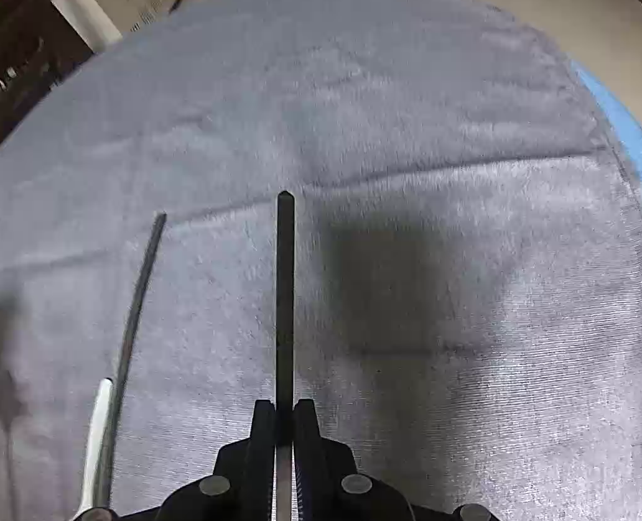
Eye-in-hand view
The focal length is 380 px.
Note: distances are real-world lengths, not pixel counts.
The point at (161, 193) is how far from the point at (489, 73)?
roughly 288 millimeters
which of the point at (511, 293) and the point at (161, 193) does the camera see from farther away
The point at (161, 193) lies farther out.
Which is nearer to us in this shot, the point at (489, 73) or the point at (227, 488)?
the point at (227, 488)
